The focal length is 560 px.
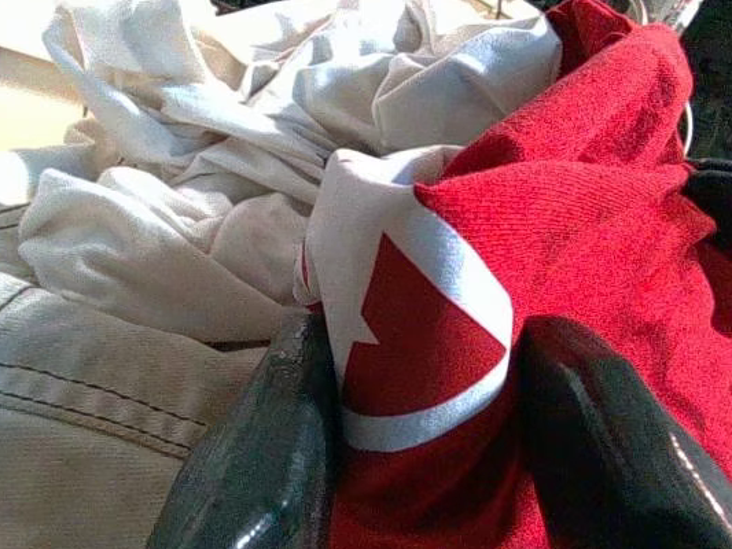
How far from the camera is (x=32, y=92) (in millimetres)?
397

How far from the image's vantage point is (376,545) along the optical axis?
0.278 feet

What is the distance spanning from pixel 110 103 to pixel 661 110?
0.17m

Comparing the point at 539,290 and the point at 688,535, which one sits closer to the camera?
the point at 688,535

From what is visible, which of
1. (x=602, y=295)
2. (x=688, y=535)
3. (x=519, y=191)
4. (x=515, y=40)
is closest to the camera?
(x=688, y=535)

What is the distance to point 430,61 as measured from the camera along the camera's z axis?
0.21m

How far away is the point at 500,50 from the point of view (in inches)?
6.81

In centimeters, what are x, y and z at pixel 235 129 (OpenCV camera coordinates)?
(-4.5, -4.9, 19.3)

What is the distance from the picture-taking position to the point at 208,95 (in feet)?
0.64

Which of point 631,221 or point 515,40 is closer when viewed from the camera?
point 631,221

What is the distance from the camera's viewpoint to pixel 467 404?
0.07 meters

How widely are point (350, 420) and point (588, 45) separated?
147 mm

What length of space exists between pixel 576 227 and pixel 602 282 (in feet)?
0.08

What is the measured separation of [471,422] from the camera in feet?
0.25

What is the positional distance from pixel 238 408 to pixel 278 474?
0.43 inches

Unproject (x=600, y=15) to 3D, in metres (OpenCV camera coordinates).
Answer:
(0.071, -0.079, 0.167)

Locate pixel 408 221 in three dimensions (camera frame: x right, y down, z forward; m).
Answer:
(0.005, -0.006, 0.068)

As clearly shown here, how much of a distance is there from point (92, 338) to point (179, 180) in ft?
0.27

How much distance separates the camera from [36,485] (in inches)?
4.24

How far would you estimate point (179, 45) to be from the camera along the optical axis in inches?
7.55

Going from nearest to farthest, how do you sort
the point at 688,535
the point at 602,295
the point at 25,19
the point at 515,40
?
the point at 688,535 → the point at 602,295 → the point at 515,40 → the point at 25,19

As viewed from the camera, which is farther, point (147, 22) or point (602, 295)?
point (147, 22)

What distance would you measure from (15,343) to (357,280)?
91 millimetres
